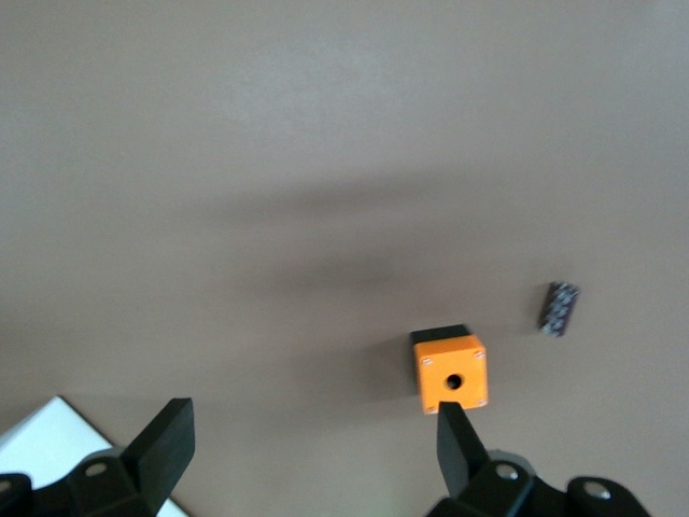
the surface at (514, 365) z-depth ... 21.5 inches
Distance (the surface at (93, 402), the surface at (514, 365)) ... 21.6 inches
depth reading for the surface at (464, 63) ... 17.2 inches
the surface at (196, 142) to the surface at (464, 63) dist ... 11.7 inches
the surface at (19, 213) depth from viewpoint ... 18.1 inches
